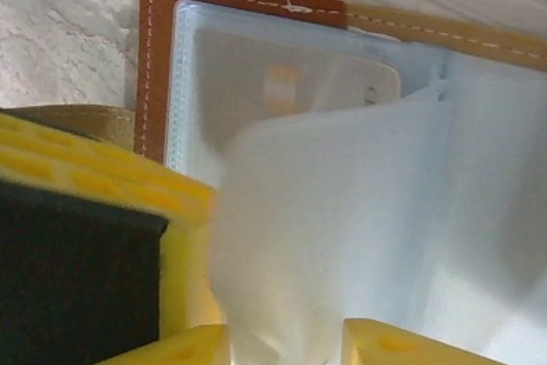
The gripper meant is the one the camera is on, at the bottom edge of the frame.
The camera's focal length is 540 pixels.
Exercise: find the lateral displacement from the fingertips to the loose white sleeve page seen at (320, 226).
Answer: 0.6 cm to the right
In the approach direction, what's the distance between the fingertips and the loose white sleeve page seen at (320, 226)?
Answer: About 1.4 cm
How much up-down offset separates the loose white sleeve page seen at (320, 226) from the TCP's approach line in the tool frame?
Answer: 1.6 cm up
